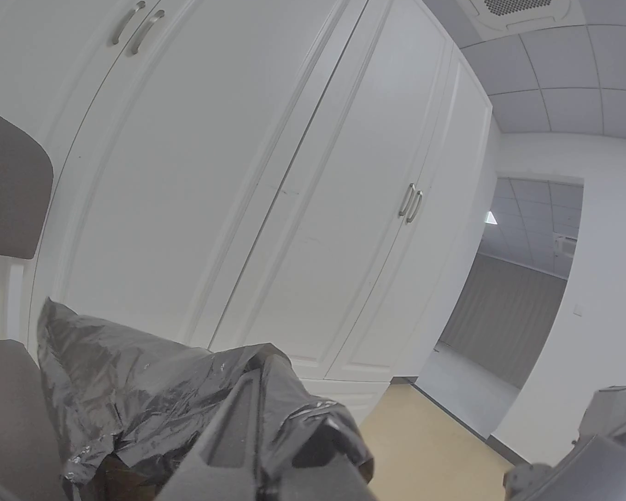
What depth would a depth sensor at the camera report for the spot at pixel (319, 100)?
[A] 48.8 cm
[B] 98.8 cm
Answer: [A]
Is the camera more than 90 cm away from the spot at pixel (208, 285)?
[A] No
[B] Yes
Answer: [A]
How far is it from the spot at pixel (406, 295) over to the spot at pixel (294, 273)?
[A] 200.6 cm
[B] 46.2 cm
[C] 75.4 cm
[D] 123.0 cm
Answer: [B]
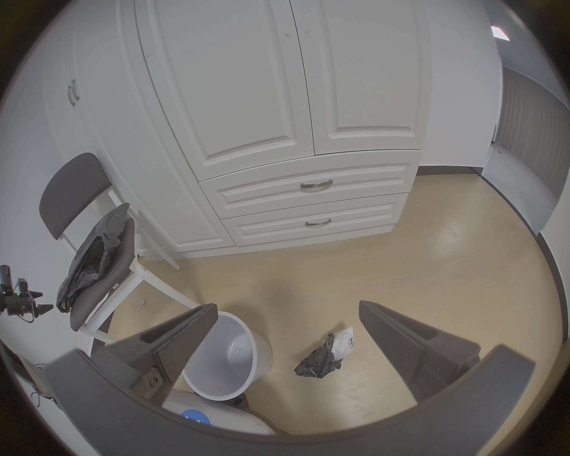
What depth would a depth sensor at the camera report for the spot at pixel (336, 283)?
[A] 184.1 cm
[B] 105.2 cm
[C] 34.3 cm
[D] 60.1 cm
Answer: [D]
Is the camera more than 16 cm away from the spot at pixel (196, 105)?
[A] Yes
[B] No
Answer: [A]
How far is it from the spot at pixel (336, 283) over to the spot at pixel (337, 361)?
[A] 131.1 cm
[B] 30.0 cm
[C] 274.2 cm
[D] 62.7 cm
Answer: [B]
